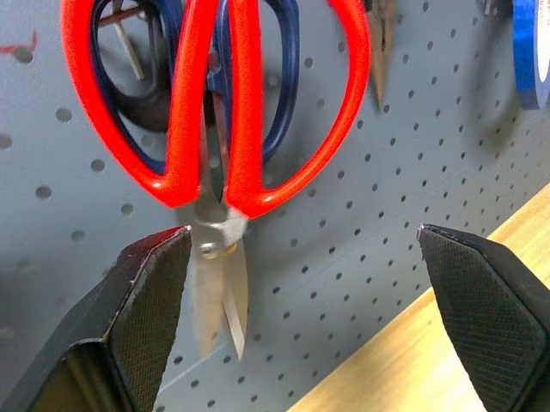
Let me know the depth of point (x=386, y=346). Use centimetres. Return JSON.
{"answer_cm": 28.3}
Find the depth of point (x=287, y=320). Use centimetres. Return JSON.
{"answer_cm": 23.8}
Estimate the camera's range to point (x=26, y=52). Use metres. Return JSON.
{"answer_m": 0.121}
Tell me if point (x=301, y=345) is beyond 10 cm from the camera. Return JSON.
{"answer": true}
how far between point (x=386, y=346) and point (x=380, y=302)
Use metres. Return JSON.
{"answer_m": 0.037}
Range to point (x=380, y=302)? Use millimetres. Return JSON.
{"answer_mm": 285}
